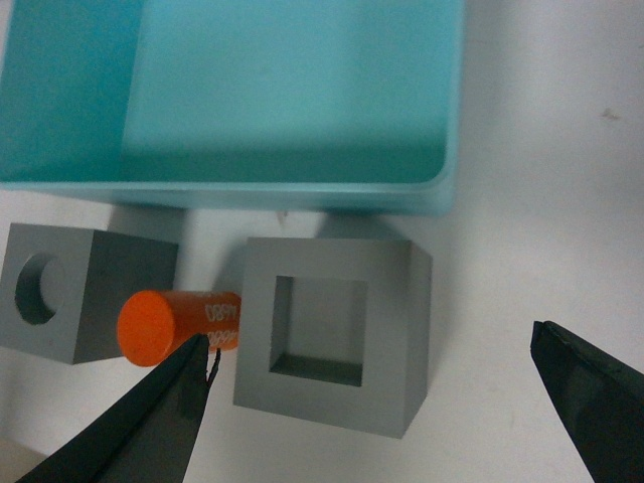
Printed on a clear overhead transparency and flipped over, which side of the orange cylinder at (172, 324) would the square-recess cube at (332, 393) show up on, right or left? left
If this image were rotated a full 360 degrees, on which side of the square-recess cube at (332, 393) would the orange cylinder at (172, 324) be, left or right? left
